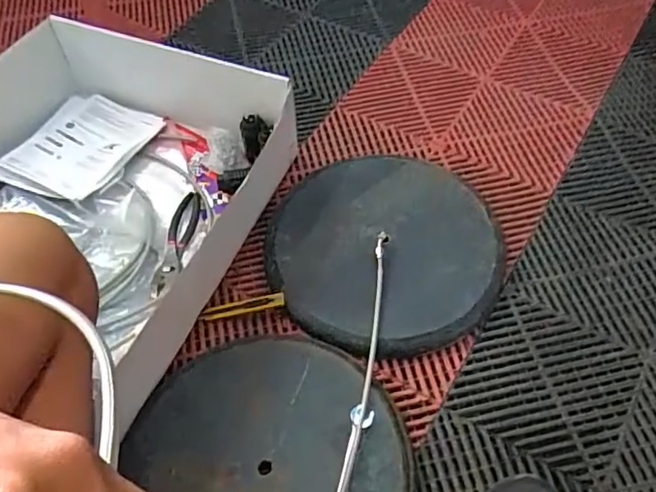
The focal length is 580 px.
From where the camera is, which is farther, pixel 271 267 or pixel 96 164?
pixel 96 164

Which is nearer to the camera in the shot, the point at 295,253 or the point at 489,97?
the point at 295,253

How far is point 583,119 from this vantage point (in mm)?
987

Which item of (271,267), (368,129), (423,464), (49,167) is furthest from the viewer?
(368,129)

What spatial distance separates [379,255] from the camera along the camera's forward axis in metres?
0.79

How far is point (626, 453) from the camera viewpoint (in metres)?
0.67

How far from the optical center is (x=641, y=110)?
996 millimetres

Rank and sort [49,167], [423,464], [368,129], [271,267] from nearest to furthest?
1. [423,464]
2. [271,267]
3. [49,167]
4. [368,129]

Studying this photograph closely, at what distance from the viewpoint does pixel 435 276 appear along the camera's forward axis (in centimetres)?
80.7

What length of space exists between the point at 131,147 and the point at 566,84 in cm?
77.4

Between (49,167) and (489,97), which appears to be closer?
(49,167)

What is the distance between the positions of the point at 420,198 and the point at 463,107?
9.31 inches

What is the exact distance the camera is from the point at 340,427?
67.1 centimetres

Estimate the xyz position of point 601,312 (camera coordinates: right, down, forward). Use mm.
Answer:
(373, 90, 788)

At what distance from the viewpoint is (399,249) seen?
0.83m

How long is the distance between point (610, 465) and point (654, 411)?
3.90 inches

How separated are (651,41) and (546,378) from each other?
73.5 centimetres

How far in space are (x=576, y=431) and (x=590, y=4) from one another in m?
0.91

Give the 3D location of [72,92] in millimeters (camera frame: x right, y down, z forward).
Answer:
(-446, -269, 1011)

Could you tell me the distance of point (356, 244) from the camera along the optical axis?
82.0cm

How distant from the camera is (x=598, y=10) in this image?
1177 mm

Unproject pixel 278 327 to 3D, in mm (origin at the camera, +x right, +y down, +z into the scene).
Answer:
(-66, 107, 764)

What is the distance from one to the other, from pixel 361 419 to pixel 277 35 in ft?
2.75
